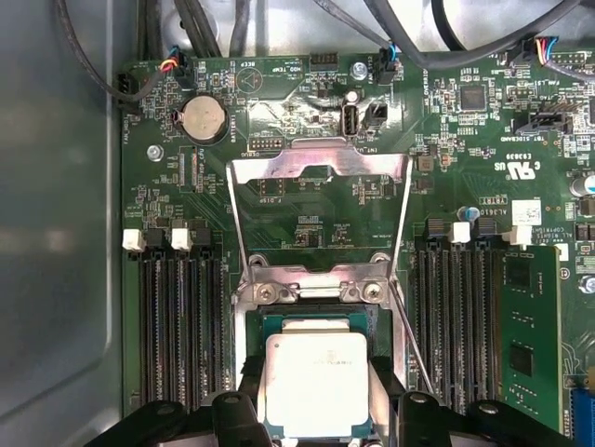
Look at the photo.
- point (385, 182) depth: 16.7 cm
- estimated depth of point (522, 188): 16.5 cm
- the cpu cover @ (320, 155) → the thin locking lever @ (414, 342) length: 9.3 cm
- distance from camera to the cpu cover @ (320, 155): 16.8 cm
